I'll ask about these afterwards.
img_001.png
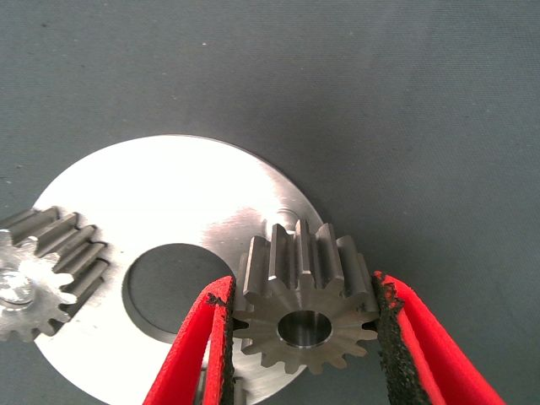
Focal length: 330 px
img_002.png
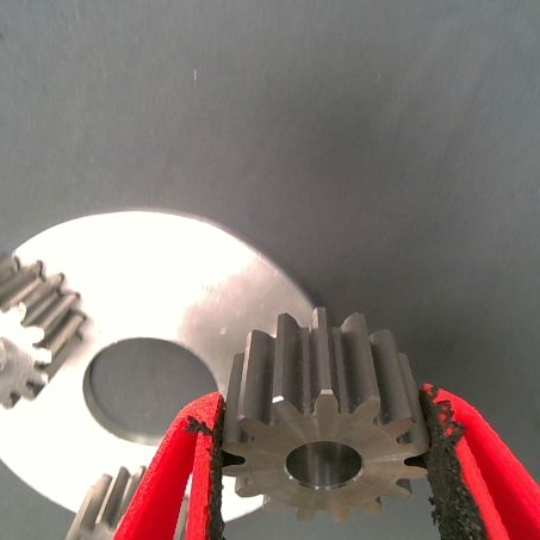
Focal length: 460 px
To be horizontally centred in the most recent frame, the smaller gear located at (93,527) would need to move right.
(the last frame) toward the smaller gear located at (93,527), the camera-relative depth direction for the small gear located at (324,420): farther
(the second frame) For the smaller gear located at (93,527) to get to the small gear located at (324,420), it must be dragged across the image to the right.
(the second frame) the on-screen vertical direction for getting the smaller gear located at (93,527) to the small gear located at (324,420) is up
